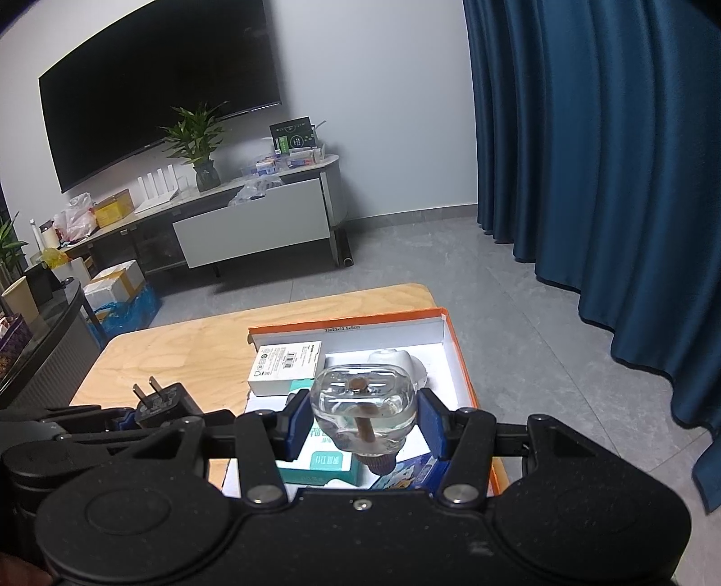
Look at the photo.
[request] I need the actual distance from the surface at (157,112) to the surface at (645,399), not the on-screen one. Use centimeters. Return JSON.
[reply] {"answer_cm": 222.2}
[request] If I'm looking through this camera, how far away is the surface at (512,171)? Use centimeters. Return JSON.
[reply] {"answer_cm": 125.7}
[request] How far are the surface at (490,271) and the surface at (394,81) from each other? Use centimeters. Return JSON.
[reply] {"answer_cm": 102.2}
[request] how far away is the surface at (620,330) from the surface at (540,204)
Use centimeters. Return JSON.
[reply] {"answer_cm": 61.3}
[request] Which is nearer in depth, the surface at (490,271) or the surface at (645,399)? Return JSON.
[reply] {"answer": "surface at (645,399)"}
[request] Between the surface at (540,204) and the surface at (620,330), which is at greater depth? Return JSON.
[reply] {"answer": "surface at (540,204)"}
